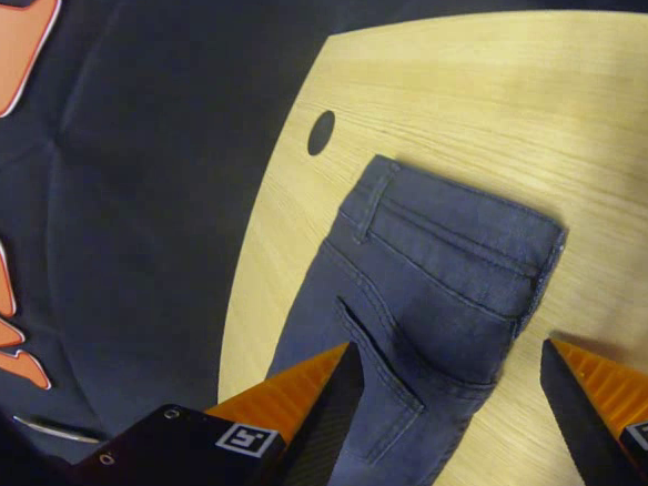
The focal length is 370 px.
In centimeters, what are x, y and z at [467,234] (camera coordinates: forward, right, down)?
(16.9, 7.3, -0.4)

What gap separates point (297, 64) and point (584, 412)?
51.6 centimetres

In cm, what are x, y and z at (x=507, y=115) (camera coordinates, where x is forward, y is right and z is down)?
(16.7, 10.0, -8.1)

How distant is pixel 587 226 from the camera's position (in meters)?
0.120

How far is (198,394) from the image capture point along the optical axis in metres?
0.654

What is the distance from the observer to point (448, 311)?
0.169 m

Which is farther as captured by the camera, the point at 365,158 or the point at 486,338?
the point at 365,158

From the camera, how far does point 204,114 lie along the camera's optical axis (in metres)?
0.421

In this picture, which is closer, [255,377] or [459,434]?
[459,434]

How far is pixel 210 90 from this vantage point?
0.406 meters

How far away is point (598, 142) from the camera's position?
0.117 meters

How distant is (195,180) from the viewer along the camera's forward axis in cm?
46.2

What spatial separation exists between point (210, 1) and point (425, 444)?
529 millimetres

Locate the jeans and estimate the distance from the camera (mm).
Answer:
[427, 292], 183 mm

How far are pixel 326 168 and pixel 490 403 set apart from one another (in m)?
0.278

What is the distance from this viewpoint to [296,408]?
10.5cm

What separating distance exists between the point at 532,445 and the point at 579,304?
0.279ft
